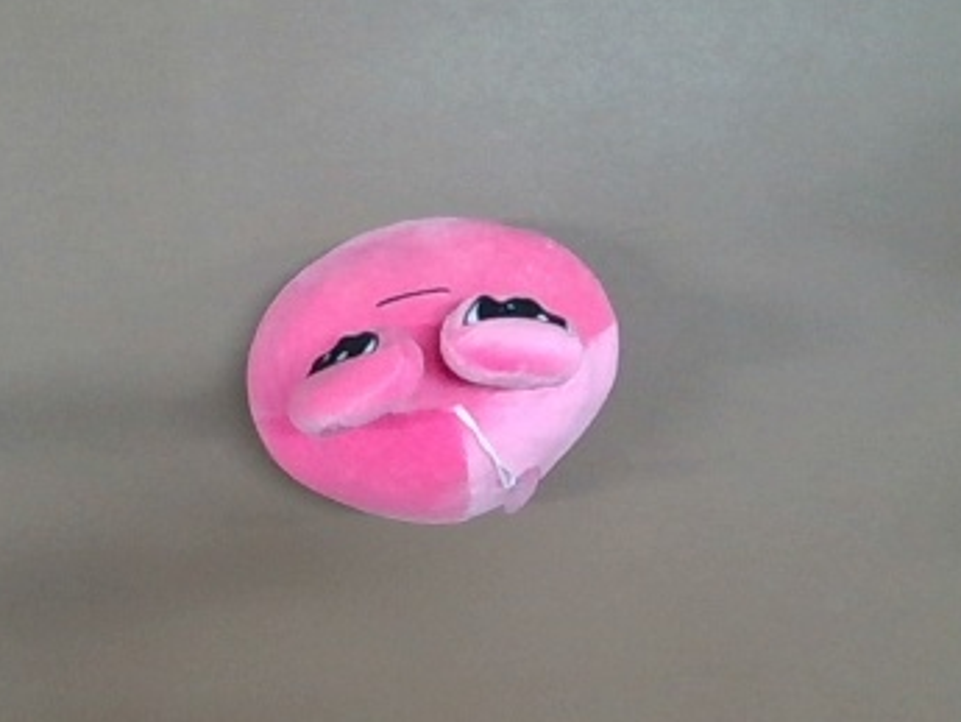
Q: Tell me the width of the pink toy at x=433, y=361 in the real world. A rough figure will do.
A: 19 cm
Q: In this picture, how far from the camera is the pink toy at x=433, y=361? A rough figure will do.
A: 48 cm
